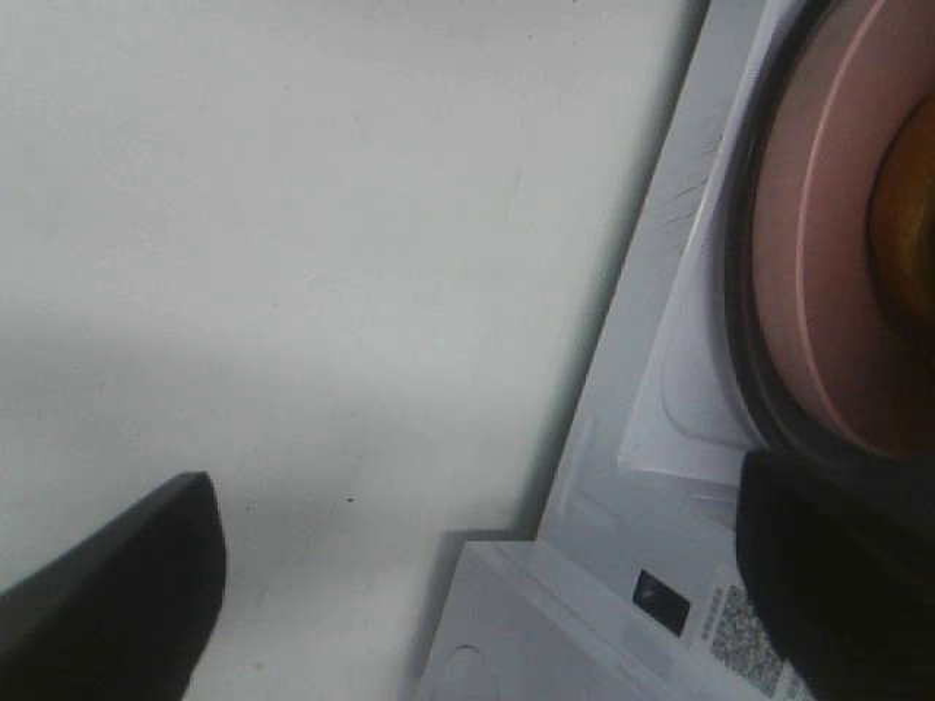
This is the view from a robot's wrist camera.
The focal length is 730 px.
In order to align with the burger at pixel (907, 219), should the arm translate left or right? right
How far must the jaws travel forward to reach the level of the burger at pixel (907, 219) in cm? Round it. 18
